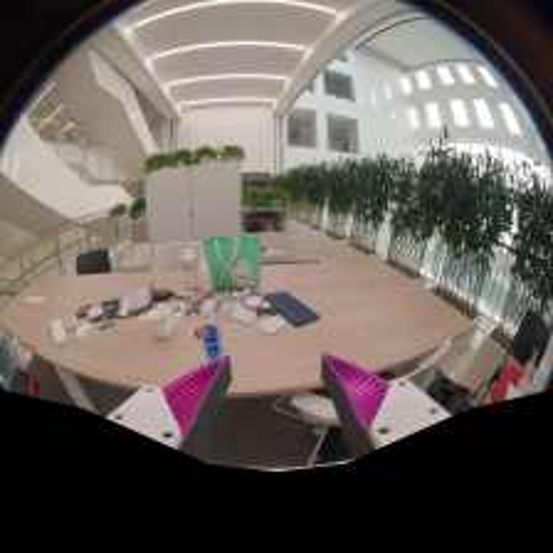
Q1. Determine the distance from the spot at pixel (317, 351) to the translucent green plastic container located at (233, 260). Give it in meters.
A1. 0.62

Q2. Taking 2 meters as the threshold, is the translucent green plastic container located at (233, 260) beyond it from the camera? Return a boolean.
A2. False

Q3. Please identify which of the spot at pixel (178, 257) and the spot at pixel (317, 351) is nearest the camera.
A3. spot at pixel (317, 351)

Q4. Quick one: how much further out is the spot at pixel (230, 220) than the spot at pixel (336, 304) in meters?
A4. 2.22

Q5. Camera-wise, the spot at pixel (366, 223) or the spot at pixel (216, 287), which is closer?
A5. spot at pixel (216, 287)

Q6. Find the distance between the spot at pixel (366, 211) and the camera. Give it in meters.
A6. 3.09

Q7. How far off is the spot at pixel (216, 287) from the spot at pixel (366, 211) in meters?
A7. 2.83

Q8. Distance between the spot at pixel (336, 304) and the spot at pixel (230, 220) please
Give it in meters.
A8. 2.61

